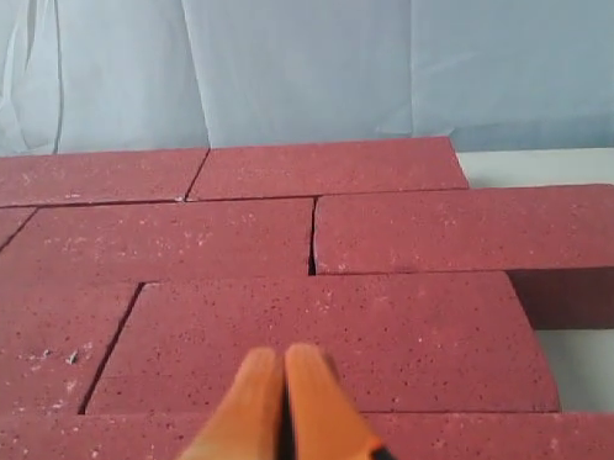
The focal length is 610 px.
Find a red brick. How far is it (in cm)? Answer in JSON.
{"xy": [388, 164], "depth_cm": 54.5}
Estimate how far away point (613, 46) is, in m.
0.612
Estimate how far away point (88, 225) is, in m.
0.490
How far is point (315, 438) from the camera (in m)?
0.083
